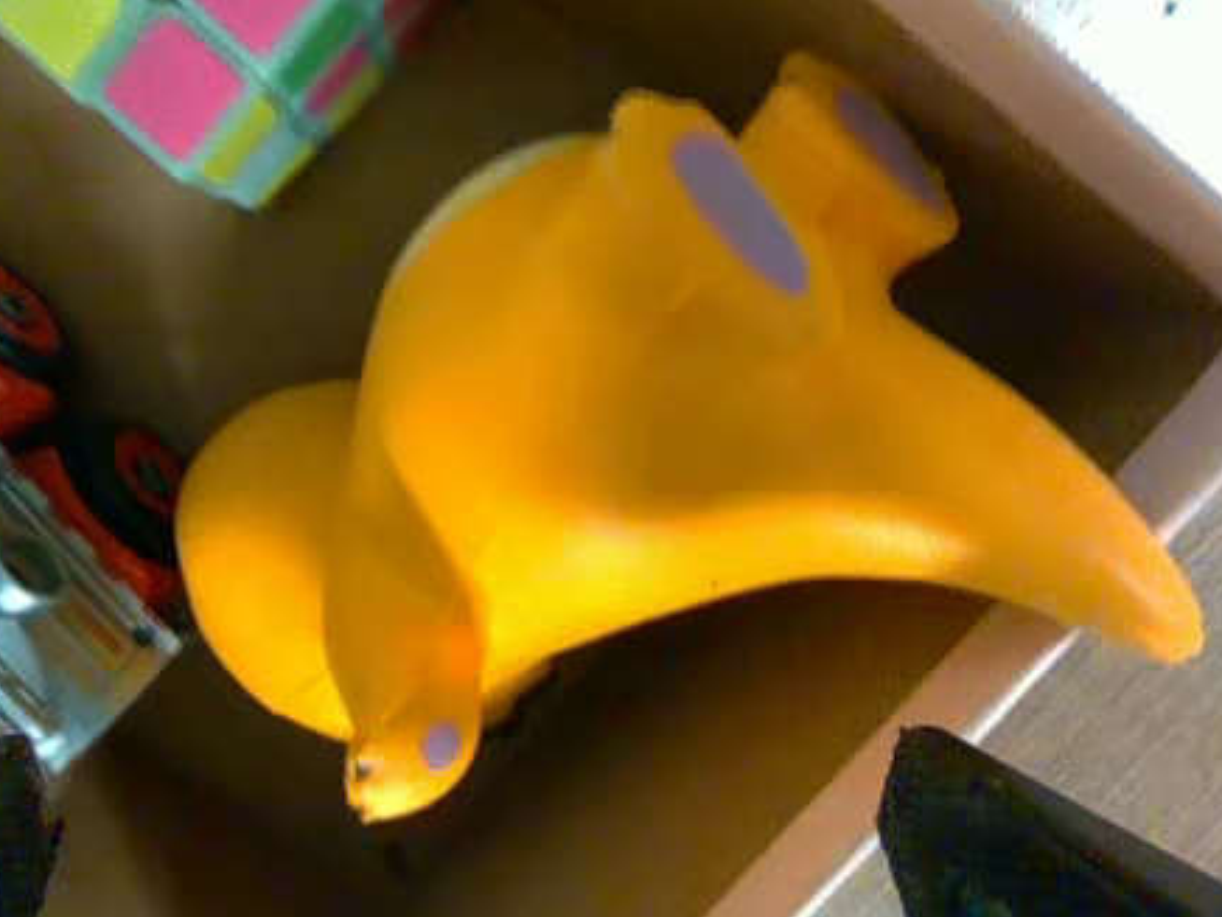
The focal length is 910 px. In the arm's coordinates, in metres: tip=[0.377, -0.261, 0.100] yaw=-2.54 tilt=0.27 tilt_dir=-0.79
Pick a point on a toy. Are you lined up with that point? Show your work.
Toy: at (657, 427)
Going straight down, the gripper lands at: (473, 741)
Offset right in the image ≈ 0.019 m
Offset up in the image ≈ 0.037 m
Image right, in the arm's axes = (cos(yaw), sin(yaw)) = (cos(-2.54), sin(-2.54)) = (-0.824, -0.566)
Image up, in the arm's axes = (-sin(yaw), cos(yaw)) = (0.566, -0.824)
Move = offset right · image right + offset up · image up = 0.019 · (-0.824, -0.566) + 0.037 · (0.566, -0.824) = (0.005, -0.041) m
New position = tip + move = (0.377, -0.261) + (0.005, -0.041) = (0.382, -0.302) m
Length of the move = √(0.005² + (-0.041)²) = 0.041 m
Lined up (within 0.02 m)? 0.041 ≥ 0.02, so no
